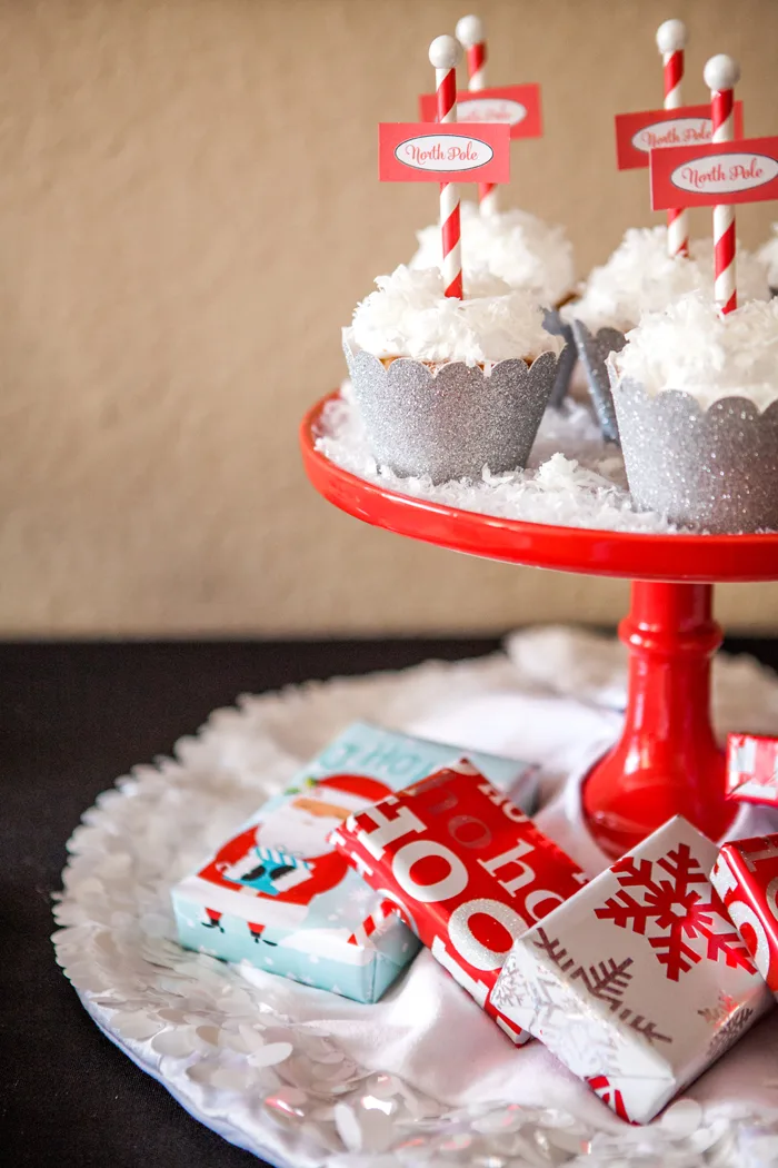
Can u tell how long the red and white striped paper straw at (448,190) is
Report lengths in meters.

Approx. 0.087 m

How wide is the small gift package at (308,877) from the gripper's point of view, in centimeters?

Approx. 7.3 cm

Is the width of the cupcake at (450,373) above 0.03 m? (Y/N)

Y

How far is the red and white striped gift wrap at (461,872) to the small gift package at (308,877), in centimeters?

Approx. 5.9 cm

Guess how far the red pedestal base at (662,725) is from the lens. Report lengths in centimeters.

Approx. 67.9 cm

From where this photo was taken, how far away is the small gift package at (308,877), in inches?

Approx. 25.2 in

